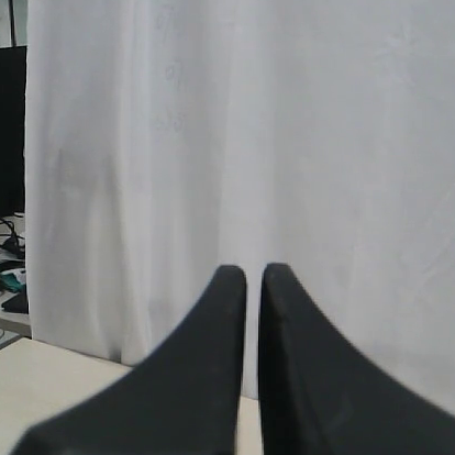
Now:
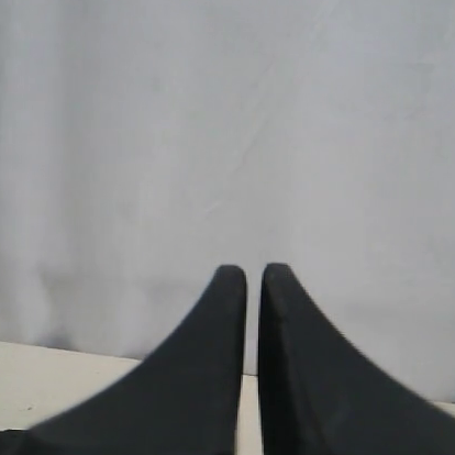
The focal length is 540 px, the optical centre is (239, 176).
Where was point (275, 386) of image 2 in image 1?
on the gripper
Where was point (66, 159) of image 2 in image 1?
[282, 220]
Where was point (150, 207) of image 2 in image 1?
[367, 268]
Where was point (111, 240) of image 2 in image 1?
[328, 300]
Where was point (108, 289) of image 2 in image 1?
hidden
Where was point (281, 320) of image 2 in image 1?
on the gripper
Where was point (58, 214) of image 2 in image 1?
hidden
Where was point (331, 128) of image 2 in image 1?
out of view
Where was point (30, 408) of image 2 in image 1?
out of view
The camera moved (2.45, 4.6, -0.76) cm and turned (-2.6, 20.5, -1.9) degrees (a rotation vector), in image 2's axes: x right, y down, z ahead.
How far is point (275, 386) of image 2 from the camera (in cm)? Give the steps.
Match in image 1: it moves with the camera, so can't triangulate
Depth ≈ 8.9 cm
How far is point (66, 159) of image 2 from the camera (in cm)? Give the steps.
Match in image 1: (282, 220)
Lens distortion: small
Corrected for the turn = (282, 220) rotated by (2.6, -20.5, 1.9) degrees = (84, 194)
Disparity in y = 194 - 159 = 35 px
Pixels from centre = 194 - 176 = 18 px
Depth = (focal length · move down - pixels from centre · move ahead) / disparity = (540 · 4.6 - 18 · (-0.76)) / 35 = (2484 - (-13.68)) / 35 = 2497.68 / 35 = 71.4 cm
